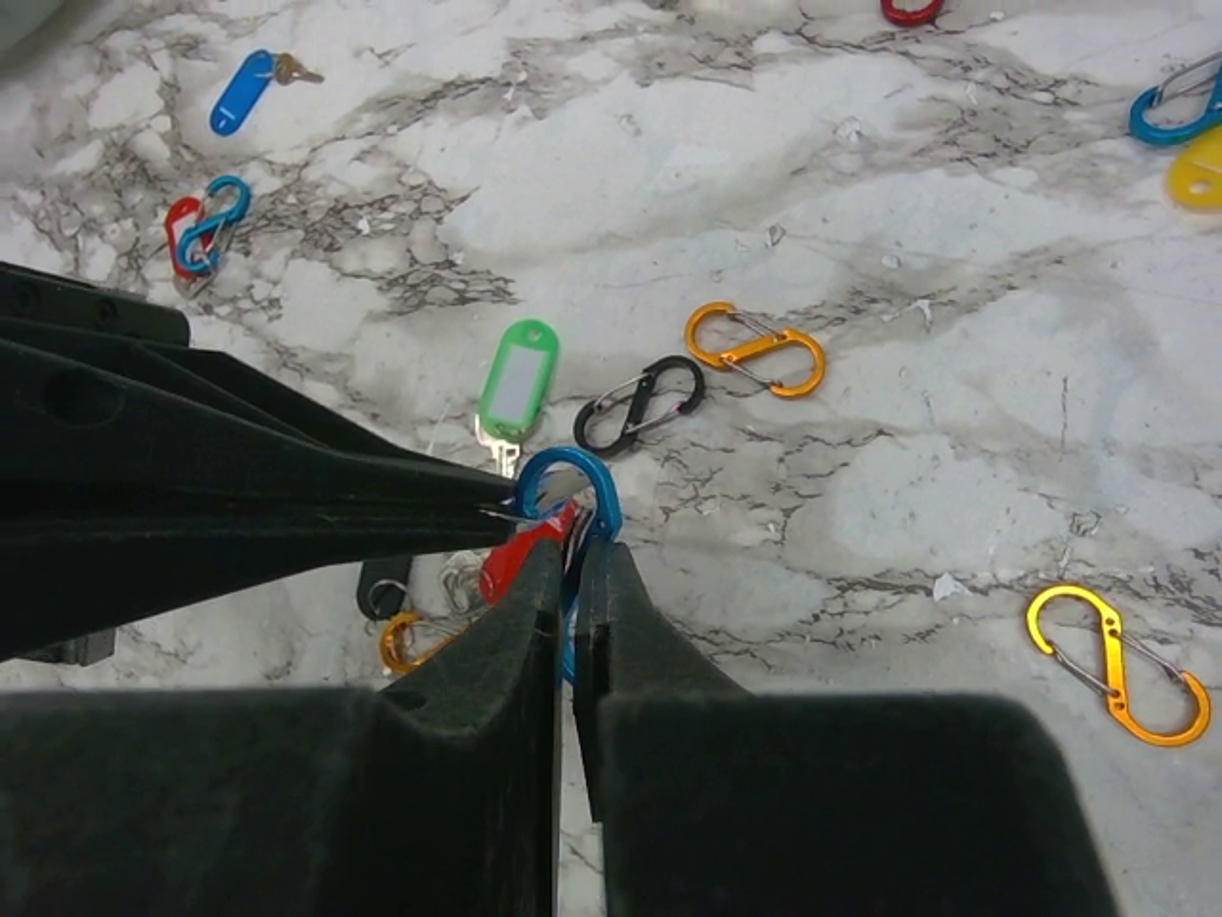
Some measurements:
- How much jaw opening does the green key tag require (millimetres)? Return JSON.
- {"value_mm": 24}
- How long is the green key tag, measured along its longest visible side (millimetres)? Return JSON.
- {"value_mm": 56}
